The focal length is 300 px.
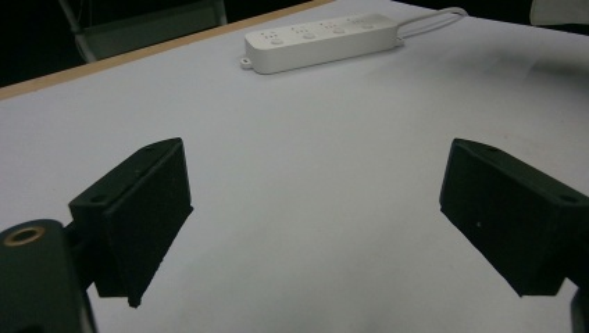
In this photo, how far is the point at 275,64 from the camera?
361 millimetres

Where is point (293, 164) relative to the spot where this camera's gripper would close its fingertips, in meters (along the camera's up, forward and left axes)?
(0.004, 0.134, 0.011)

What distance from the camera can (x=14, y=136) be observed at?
0.965 feet

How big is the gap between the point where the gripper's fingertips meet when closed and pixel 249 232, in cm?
10.2

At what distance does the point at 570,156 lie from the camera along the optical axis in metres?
0.237

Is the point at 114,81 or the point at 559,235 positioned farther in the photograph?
the point at 114,81

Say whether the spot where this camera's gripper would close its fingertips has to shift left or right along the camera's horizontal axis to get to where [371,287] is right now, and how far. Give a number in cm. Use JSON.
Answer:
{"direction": "right", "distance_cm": 3.2}

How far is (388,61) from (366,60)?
0.092ft

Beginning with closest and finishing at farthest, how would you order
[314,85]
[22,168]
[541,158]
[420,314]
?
1. [420,314]
2. [541,158]
3. [22,168]
4. [314,85]

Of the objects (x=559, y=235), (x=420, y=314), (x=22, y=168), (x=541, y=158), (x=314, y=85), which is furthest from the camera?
(x=314, y=85)

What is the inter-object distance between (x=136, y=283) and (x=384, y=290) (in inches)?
5.23

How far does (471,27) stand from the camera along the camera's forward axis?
472mm

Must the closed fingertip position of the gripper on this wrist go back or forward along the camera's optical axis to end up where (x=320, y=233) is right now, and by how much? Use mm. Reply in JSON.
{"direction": "forward", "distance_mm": 82}

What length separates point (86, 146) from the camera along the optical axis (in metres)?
0.276

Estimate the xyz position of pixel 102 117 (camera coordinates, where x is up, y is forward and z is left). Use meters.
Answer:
(0.052, 0.315, 0.202)

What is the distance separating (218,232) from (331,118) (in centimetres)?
15.6

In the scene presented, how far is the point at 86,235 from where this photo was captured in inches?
2.46

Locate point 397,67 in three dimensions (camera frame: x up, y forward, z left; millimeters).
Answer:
(123, 372, -128)

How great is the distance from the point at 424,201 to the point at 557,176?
0.106m

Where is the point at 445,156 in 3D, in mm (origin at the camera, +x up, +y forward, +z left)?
(9, 245, -122)

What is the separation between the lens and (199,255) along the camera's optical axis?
18.5 centimetres

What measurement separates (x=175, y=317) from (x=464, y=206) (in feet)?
0.486

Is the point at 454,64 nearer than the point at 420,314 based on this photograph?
No

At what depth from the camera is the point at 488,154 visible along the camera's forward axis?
8.4 cm

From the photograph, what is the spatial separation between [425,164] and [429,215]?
53 mm

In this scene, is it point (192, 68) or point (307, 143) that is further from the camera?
point (192, 68)

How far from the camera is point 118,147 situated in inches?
10.75
